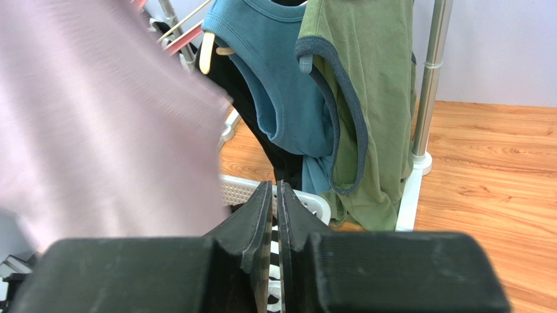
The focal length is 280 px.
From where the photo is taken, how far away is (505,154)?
22.95 inches

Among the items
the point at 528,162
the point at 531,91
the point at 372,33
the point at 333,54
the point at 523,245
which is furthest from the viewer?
the point at 531,91

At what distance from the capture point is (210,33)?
1.066 feet

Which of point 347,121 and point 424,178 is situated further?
point 424,178

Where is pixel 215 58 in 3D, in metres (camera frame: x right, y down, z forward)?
(-0.081, -0.133, 0.381)

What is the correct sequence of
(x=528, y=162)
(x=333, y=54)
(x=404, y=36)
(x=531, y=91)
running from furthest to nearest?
(x=531, y=91), (x=528, y=162), (x=404, y=36), (x=333, y=54)

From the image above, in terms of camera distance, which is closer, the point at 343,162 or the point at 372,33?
the point at 372,33

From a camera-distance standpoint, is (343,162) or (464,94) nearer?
(343,162)

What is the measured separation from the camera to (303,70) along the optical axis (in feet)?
0.955

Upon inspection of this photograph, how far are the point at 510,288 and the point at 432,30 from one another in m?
0.410

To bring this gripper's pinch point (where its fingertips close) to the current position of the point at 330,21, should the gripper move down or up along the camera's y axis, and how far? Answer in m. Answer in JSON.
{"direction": "up", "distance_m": 0.153}

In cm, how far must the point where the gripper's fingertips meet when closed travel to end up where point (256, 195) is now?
3.1

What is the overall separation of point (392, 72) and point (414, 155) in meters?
0.225

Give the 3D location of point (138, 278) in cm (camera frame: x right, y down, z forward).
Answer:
(-1.5, 1.4, 3.1)

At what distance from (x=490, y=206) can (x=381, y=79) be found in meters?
0.337

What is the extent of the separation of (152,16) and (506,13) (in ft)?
3.094

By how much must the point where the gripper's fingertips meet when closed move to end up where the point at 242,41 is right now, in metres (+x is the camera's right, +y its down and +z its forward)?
(-0.039, -0.156, 0.190)

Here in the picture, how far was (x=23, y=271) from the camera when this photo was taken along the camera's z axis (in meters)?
0.685

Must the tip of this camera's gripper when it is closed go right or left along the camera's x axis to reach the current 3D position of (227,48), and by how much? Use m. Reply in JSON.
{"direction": "left", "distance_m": 0.058}

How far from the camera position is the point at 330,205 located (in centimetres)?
51.3

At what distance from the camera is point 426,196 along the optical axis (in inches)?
22.14

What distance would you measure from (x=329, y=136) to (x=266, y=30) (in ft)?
0.743

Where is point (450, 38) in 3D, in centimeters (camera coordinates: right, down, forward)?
(38.5, -25.6, 61.0)

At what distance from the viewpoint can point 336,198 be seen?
1.737 feet

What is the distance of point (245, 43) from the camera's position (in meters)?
0.343

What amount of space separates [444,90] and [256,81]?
21.66 inches

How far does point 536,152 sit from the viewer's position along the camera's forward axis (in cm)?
57.0
